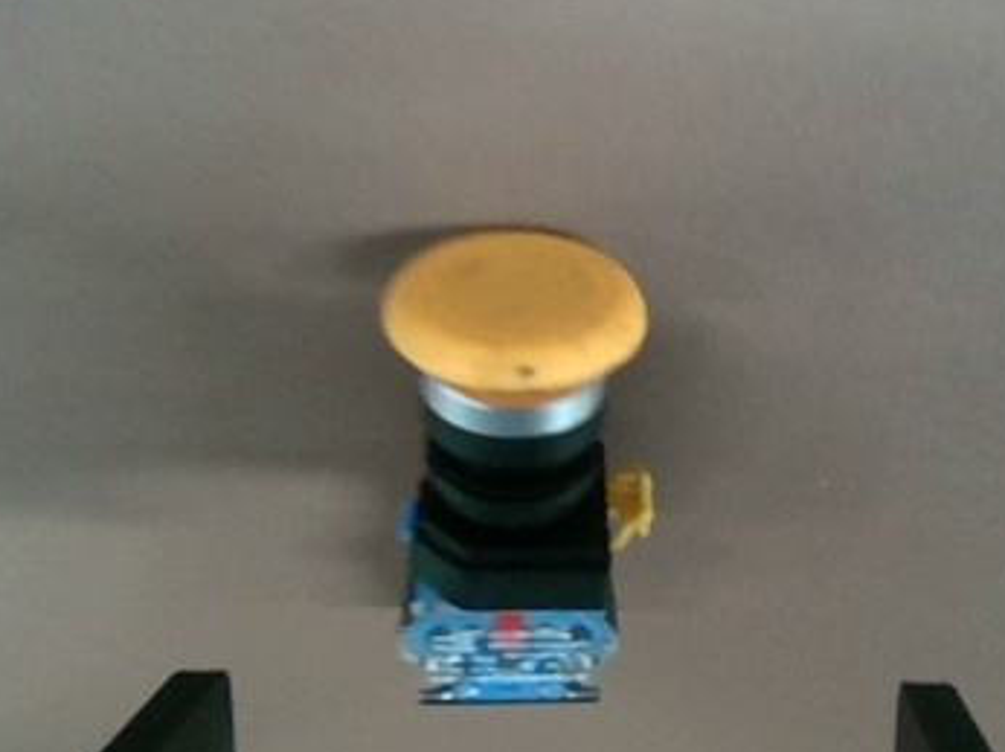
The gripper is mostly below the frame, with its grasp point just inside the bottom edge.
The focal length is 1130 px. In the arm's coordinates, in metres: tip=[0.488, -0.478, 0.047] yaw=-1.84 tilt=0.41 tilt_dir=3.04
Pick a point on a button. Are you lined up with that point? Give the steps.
Button: at (515, 483)
Spot straight below the gripper: (561, 610)
Offset right in the picture ≈ -0.005 m
Offset up in the picture ≈ 0.027 m
Picture right, in the arm's axes = (cos(yaw), sin(yaw)) = (cos(-1.84), sin(-1.84)) = (-0.266, -0.964)
Picture up, in the arm's axes = (-sin(yaw), cos(yaw)) = (0.964, -0.266)
Move = offset right × picture right + offset up × picture up = -0.005 × (-0.266, -0.964) + 0.027 × (0.964, -0.266) = (0.027, -0.002) m
Target = tip + move = (0.488, -0.478) + (0.027, -0.002) = (0.515, -0.480) m
Distance to move = √(0.027² + (-0.002)²) = 0.027 m
Lined up (within 0.02 m)? 0.027 ≥ 0.02, so no
